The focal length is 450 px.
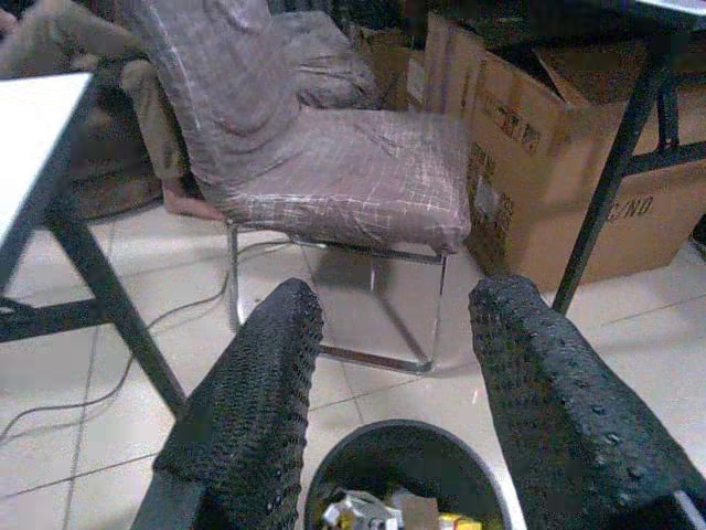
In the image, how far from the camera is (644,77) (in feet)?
1.982

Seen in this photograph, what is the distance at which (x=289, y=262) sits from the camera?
1.198 meters

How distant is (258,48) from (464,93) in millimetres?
514

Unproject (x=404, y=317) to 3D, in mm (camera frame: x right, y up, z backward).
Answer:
(108, -121, -1064)

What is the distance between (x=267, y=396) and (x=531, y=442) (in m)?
0.043

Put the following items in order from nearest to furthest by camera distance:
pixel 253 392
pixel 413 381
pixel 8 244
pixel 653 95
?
pixel 253 392
pixel 8 244
pixel 653 95
pixel 413 381

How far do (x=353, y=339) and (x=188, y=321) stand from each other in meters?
0.393

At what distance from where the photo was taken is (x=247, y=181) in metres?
0.771

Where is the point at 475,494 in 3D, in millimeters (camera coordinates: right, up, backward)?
(159, -308, -609)

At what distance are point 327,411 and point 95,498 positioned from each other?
1.425 ft

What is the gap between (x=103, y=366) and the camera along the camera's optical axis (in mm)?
976

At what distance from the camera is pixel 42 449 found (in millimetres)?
856

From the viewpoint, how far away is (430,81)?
1.267 metres

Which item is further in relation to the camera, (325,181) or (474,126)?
(474,126)

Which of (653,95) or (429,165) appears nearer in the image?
(653,95)

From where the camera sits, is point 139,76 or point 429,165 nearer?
point 429,165

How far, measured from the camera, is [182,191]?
4.283ft

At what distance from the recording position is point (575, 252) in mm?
798

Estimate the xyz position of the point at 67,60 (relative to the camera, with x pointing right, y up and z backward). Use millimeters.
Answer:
(-678, 480, -1045)

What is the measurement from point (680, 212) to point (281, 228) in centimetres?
89.2

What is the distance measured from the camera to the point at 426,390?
0.936 metres

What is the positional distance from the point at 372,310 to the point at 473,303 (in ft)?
3.238

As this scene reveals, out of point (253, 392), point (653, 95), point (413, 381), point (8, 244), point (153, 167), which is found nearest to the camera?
point (253, 392)
